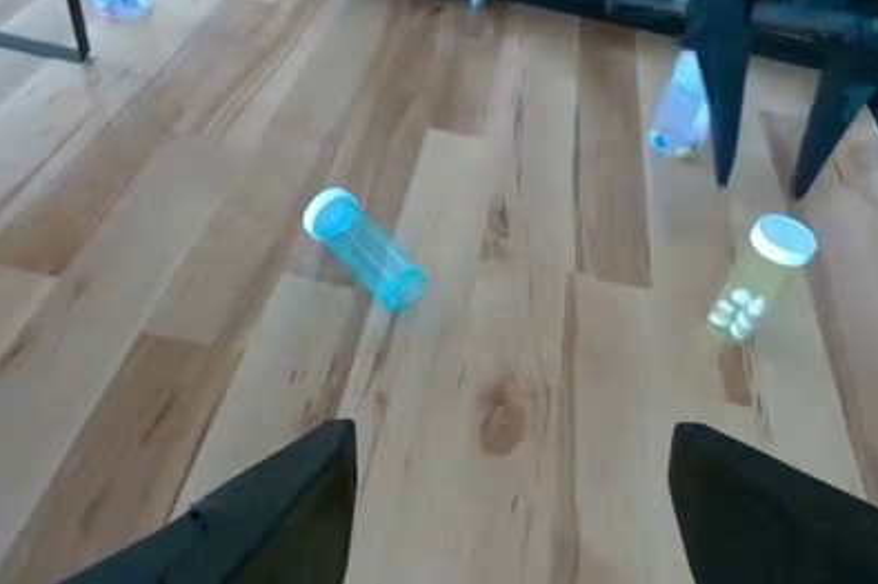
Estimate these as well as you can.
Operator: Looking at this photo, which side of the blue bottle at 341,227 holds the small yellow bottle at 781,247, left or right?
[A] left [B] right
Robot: B
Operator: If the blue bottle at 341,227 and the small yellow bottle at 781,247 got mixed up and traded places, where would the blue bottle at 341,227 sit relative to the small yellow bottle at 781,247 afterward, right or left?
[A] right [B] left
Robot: A
